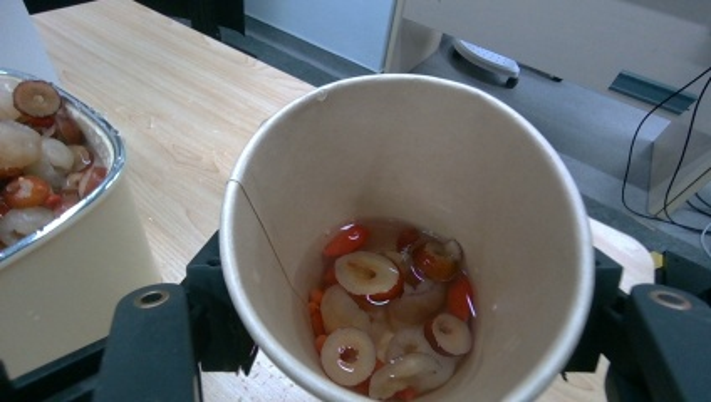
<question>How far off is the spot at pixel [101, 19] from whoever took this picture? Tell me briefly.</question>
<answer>Close to 20 in.</answer>
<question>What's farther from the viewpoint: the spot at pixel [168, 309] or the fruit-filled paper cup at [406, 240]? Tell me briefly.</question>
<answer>The fruit-filled paper cup at [406, 240] is the farther one.</answer>
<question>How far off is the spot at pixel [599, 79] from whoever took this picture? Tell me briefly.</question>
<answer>47 in or so.</answer>
